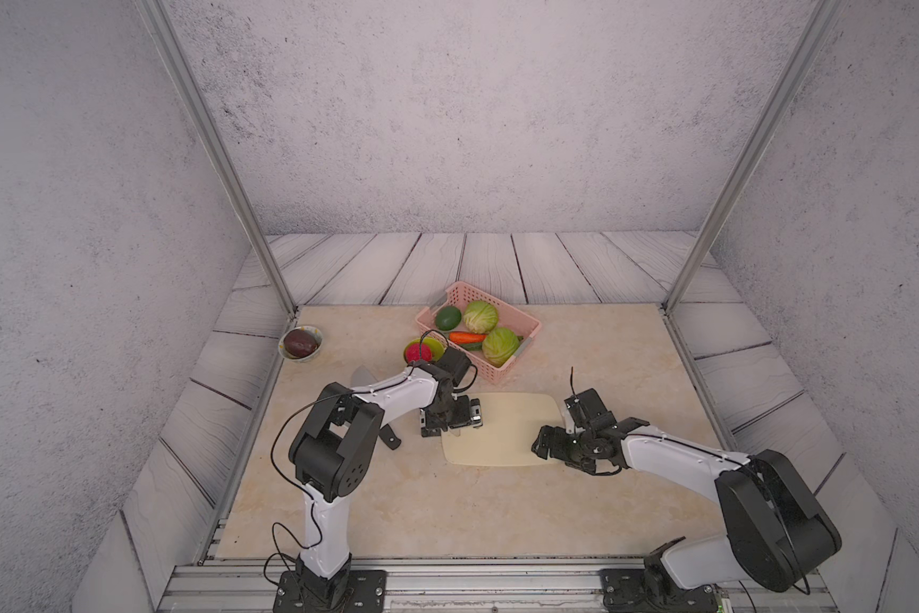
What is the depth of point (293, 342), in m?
1.063
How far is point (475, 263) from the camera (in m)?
1.155
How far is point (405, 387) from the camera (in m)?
0.635
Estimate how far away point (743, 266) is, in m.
0.955
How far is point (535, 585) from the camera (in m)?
0.759
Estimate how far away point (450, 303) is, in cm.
119.8
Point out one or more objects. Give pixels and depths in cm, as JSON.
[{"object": "patterned ceramic bowl", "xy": [316, 332], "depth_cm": 111.8}, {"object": "dark green avocado", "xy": [447, 317], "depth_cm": 115.0}, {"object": "orange carrot", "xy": [457, 337], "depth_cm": 112.0}, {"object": "dark brown fruit", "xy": [298, 342], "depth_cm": 106.5}, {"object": "aluminium front rail", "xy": [494, 594], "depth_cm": 75.6}]
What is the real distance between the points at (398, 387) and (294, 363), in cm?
56.3
